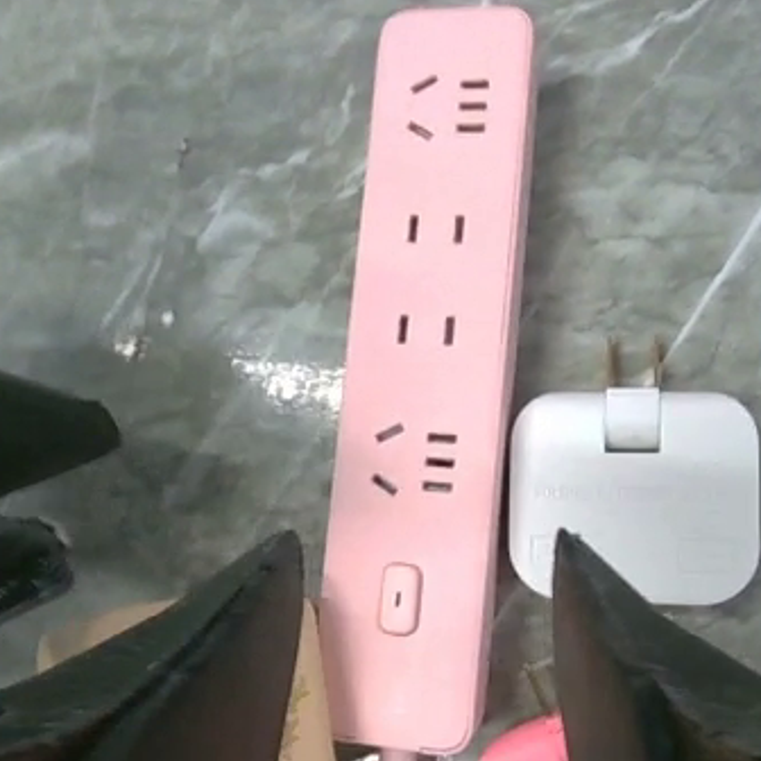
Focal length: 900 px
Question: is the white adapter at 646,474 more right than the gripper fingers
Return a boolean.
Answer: true

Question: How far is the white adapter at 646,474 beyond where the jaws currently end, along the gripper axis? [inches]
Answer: 2.5 in

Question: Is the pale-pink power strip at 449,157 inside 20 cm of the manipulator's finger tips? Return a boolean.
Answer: true

